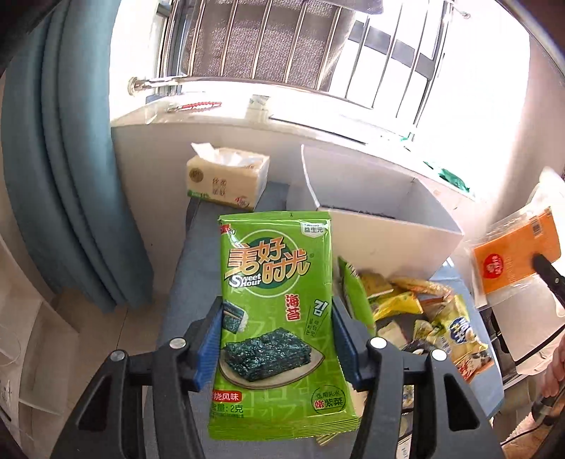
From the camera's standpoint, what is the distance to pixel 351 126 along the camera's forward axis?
705 mm

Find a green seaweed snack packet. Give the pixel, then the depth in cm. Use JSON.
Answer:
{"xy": [275, 310], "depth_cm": 10.2}

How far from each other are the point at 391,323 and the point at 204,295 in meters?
0.245

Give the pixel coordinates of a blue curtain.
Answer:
(70,159)

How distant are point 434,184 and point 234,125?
1.813ft

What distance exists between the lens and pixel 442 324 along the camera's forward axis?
221 mm

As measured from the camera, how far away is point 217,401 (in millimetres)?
79

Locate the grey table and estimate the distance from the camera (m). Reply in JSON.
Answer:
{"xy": [190, 282], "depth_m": 0.252}

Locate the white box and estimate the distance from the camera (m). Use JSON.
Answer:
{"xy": [381, 233], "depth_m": 0.240}

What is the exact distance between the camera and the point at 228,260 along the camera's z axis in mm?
113

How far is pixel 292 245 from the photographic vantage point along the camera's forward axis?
115 mm

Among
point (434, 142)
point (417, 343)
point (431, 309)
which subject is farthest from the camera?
point (434, 142)

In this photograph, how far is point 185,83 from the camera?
62.8 cm

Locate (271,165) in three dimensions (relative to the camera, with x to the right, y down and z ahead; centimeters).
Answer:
(-1.5, -17.4, 45.7)

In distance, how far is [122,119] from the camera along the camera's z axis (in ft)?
1.295

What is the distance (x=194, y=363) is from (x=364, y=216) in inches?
8.31

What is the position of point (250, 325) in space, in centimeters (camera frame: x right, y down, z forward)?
(-1.4, 3.9, 9.9)

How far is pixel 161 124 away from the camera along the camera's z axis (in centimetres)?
36.8

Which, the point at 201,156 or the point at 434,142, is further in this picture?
the point at 434,142

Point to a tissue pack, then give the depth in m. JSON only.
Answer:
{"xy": [226, 180], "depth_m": 0.343}

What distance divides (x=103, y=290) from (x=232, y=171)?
0.565 meters

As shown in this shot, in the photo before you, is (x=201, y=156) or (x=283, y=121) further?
(x=283, y=121)
